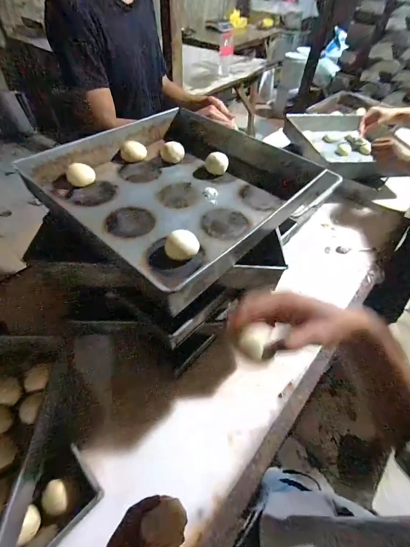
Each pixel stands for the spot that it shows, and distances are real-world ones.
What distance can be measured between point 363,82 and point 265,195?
194.1 cm

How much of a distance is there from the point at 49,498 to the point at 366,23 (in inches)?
98.44

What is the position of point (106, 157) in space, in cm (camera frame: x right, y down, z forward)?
(-22.1, -26.0, 59.1)

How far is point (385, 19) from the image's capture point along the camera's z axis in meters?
1.502

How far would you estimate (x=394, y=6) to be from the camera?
4.741ft

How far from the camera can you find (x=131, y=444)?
1.669ft

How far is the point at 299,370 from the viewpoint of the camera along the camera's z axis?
566mm

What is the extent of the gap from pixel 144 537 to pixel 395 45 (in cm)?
237.7

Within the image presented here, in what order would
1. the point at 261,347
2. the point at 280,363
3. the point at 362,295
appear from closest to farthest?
the point at 261,347 → the point at 280,363 → the point at 362,295

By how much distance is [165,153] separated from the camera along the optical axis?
57.4cm

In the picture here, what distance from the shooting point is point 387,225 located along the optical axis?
102.9 centimetres

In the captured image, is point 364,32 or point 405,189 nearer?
point 405,189

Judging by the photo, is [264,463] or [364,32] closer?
[264,463]

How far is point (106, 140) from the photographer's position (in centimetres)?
62.6

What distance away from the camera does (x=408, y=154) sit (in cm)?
89.5

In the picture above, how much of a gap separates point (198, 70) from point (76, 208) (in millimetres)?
2572

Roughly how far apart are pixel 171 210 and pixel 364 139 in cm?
102.0

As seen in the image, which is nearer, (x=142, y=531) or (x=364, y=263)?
(x=142, y=531)

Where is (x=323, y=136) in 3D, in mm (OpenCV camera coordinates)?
(517, -595, 1145)

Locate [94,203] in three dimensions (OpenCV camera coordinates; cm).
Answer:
(-20.3, -12.8, 48.3)

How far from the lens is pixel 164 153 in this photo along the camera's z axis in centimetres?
57.9

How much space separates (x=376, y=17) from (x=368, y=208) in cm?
142.7

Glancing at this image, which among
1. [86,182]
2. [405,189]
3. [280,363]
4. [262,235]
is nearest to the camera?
[262,235]
